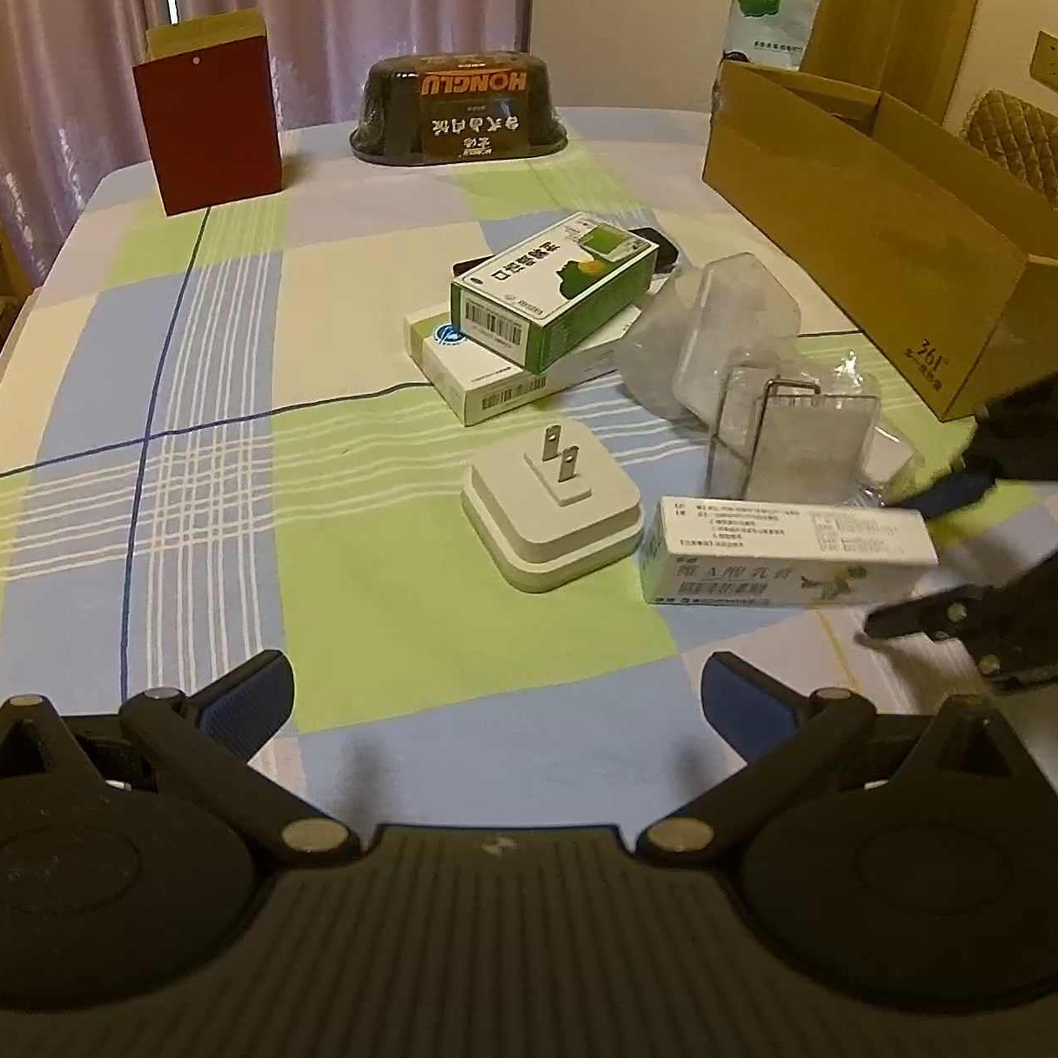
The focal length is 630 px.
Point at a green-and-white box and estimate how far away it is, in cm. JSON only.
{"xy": [552, 290], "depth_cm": 28.7}
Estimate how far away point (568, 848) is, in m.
0.057
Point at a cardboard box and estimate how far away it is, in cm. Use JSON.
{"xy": [966, 278], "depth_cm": 27.1}
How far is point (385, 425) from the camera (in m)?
0.301
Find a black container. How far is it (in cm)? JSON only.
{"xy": [431, 108], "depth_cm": 46.4}
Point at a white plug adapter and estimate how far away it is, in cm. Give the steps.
Location: (547, 497)
Edges: (480, 536), (623, 471)
Apparent size = √((623 − 480)² + (536 − 471)²) = 157 px
Physical size ≈ 6.3 cm
Depth = focal length × physical size ÷ apparent size = 630 × 6.3 ÷ 157 = 25.3 cm
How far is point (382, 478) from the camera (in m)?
0.280
